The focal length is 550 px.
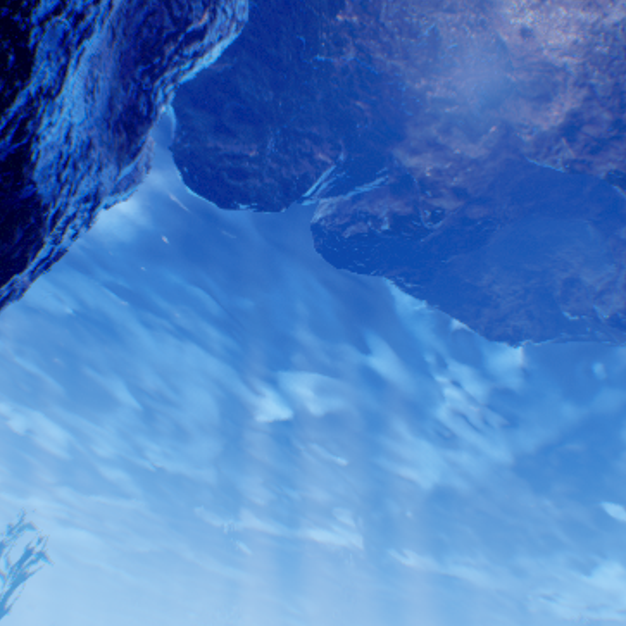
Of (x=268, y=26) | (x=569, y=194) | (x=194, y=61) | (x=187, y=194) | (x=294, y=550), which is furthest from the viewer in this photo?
(x=294, y=550)

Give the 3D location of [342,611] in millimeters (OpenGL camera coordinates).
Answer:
(1628, -17076, -33951)

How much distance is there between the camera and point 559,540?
19.9 metres

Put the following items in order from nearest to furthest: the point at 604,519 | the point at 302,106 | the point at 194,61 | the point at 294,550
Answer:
the point at 194,61 → the point at 302,106 → the point at 604,519 → the point at 294,550

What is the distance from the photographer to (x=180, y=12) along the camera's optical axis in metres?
3.86

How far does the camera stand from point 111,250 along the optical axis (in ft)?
42.8

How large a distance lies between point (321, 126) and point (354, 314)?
643 cm

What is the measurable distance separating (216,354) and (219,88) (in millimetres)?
9969

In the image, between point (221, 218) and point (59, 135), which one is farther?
point (221, 218)

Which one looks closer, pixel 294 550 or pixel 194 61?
pixel 194 61

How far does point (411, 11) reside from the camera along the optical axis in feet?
18.2

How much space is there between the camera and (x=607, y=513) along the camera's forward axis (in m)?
17.6

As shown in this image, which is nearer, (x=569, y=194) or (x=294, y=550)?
(x=569, y=194)

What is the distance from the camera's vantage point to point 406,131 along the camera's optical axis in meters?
7.03

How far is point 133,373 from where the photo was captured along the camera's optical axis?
17.5 meters

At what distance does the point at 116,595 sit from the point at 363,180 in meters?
49.2

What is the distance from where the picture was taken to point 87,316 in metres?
15.5

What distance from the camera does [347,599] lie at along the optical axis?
31740 mm

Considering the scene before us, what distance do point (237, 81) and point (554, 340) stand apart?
767 cm

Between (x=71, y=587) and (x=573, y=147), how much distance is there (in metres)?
54.9

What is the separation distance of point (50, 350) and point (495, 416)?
1349 cm

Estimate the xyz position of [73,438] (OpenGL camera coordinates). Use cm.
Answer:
(-983, -502, -2291)

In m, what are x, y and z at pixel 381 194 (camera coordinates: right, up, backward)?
(1.03, 1.83, -8.21)
